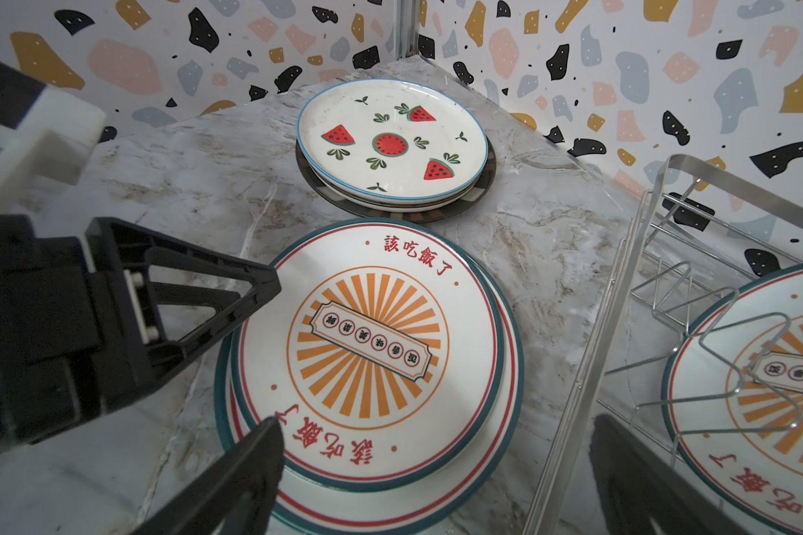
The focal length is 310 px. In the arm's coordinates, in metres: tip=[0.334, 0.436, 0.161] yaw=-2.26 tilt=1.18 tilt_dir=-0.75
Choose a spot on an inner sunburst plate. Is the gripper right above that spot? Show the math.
Inner sunburst plate: at (369, 355)
Going straight down, the gripper lands at: (410, 482)
Offset right in the image ~ -0.032 m
Offset up in the image ~ 0.068 m
Image right, in the arm's axes = (cos(yaw), sin(yaw)) = (cos(-2.26), sin(-2.26)) = (-0.636, -0.772)
Image up, in the arm's axes = (-sin(yaw), cos(yaw)) = (0.772, -0.636)
Move = offset right * image right + offset up * image up = -0.032 * (-0.636, -0.772) + 0.068 * (0.772, -0.636) = (0.073, -0.019) m
Goal = tip + move = (0.334, 0.436) + (0.073, -0.019) = (0.407, 0.417) m
Length of the move = sqrt(0.073**2 + (-0.019)**2) = 0.075 m
Lined up (within 0.02 m)? 0.075 >= 0.02, so no
